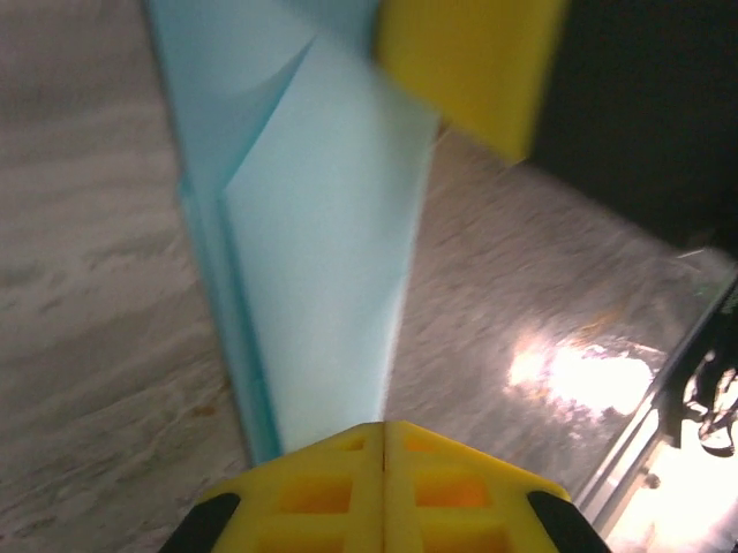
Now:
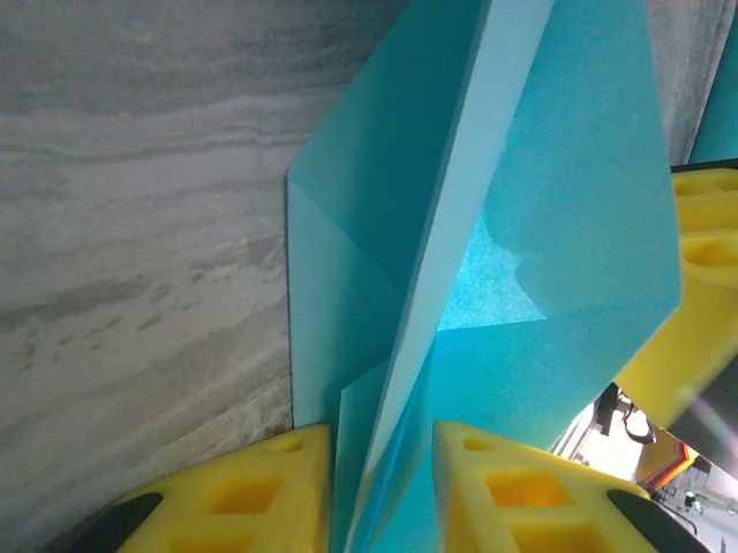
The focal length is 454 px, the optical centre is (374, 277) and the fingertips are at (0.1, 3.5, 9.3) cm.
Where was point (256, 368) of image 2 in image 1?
[172, 350]
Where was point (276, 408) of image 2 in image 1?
[201, 390]
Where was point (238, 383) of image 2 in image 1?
[153, 363]
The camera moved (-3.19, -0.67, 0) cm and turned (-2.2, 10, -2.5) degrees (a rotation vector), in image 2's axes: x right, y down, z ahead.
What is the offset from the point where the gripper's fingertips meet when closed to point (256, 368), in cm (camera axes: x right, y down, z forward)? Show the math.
Match in image 1: (172, 350)
Lens distortion: small
With the camera's turn undone = (172, 350) rotated by (2.2, -10, 2.5) degrees = (66, 327)
Parallax in x = 66 - 256 = -190 px
Pixels from centre = 66 - 374 = -308 px
Depth = (focal length * move right - pixels from centre * move ahead) / parallax = (454 * (-3.19) - (-308) * 0) / (-190) = (-1448.26 - 0) / (-190) = -1448.26 / (-190) = 7.6 cm
Right of the camera = (x - centre x) * depth / focal length = (256 - 374) * 7.6 / 454 = -2.0 cm
Down from the camera = (y - centre y) * depth / focal length = (368 - 277) * 7.6 / 454 = 1.5 cm
Offset = (right, down, depth) - fingertips = (-2.0, 1.5, 7.6) - (0.1, 3.5, 9.3) = (-2.1, -2.0, -1.7) cm
Would the fingertips close on that exact spot? no
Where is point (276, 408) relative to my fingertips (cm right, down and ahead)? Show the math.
Match in image 1: (201, 390)
Lens distortion: small
With the camera's turn undone = (201, 390) rotated by (2.2, -10, 2.5) degrees = (100, 371)
Parallax in x = 100 - 276 = -176 px
Pixels from centre = 100 - 374 = -274 px
Depth = (focal length * move right - pixels from centre * move ahead) / parallax = (454 * (-3.19) - (-274) * 0) / (-176) = (-1448.26 - 0) / (-176) = -1448.26 / (-176) = 8.2 cm
Right of the camera = (x - centre x) * depth / focal length = (276 - 374) * 8.2 / 454 = -1.8 cm
Down from the camera = (y - centre y) * depth / focal length = (408 - 277) * 8.2 / 454 = 2.4 cm
Offset = (right, down, depth) - fingertips = (-1.8, 2.4, 8.2) - (0.1, 3.5, 9.3) = (-1.9, -1.1, -1.1) cm
Would the fingertips close on that exact spot? maybe
